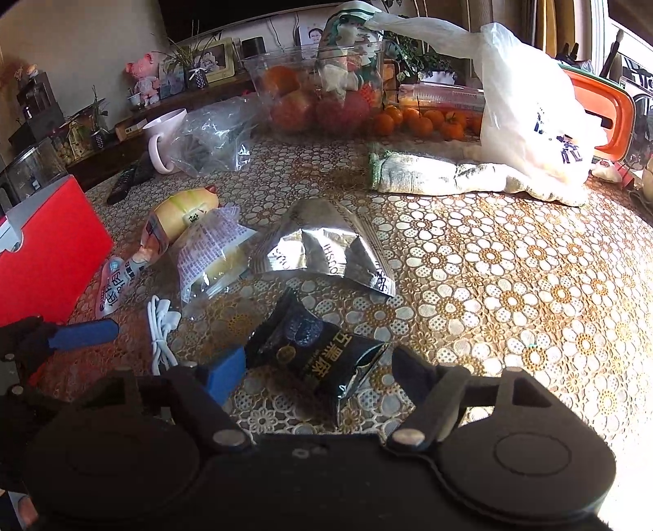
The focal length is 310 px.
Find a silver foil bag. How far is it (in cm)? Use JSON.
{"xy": [318, 237], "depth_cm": 19.7}
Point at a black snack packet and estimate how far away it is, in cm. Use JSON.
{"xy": [329, 360], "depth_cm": 14.9}
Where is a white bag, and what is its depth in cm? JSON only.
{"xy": [536, 130], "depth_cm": 22.9}
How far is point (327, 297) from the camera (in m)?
0.214
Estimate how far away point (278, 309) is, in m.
0.173
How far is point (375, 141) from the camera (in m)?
0.400
